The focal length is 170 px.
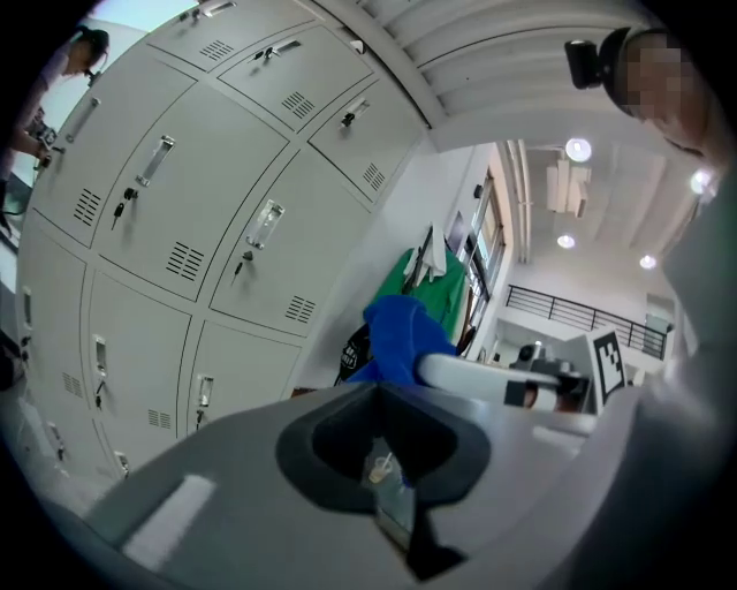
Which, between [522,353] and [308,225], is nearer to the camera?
[522,353]

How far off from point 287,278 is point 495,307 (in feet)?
18.628

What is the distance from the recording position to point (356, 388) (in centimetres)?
9.4

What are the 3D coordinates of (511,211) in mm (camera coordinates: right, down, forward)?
(3657, -2199, 3540)

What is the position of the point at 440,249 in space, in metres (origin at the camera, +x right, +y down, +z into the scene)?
(0.455, -0.305, 1.083)

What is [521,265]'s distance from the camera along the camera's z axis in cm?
509.5

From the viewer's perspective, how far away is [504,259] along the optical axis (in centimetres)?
474.9

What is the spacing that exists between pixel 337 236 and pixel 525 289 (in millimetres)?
6870

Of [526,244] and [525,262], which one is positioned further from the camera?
[525,262]

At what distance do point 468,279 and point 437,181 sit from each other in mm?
953

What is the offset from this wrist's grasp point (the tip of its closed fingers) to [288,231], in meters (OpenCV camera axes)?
(-0.205, -0.207, 0.265)

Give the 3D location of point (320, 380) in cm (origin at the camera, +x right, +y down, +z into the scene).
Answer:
(-34.6, 58.2, 108.9)

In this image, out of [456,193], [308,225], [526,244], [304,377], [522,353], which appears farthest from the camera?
[526,244]

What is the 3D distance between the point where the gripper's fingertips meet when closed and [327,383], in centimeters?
121.3

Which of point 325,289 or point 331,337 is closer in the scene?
point 325,289

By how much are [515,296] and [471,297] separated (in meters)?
5.558

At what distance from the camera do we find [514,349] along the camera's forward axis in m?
5.315

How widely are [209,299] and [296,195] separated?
0.309 metres

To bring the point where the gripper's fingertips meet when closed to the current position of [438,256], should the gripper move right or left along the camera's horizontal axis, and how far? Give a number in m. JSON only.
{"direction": "right", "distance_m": 0.422}

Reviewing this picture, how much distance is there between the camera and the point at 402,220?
1.213 metres

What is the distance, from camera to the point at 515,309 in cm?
489.4

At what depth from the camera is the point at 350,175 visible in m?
0.429

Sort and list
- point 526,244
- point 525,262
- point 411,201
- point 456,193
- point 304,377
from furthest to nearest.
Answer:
point 525,262, point 526,244, point 456,193, point 411,201, point 304,377

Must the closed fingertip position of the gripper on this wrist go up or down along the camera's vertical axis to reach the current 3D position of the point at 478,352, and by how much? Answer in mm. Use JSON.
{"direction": "down", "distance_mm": 1562}

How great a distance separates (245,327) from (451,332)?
1.050 meters

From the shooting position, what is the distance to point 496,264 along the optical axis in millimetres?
4590

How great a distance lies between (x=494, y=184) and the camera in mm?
3104
